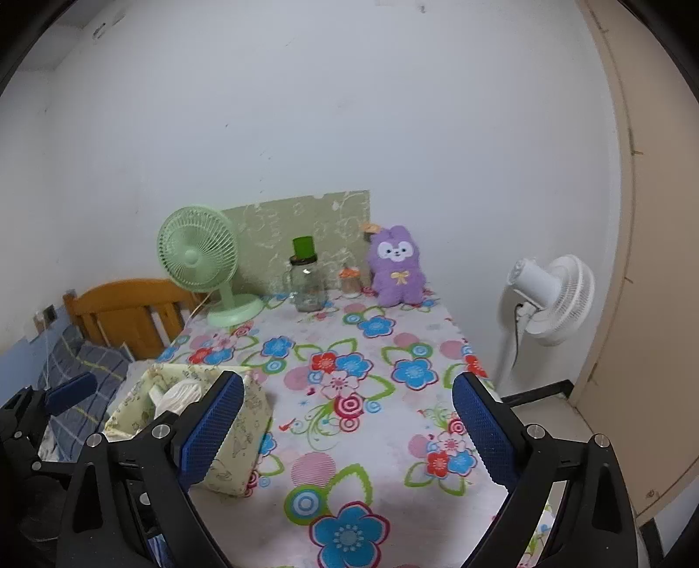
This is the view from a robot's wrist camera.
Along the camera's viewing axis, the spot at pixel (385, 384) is 42.1 cm out.
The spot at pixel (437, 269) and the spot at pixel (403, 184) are 27.3 cm apart.
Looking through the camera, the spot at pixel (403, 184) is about 68.2 cm away.
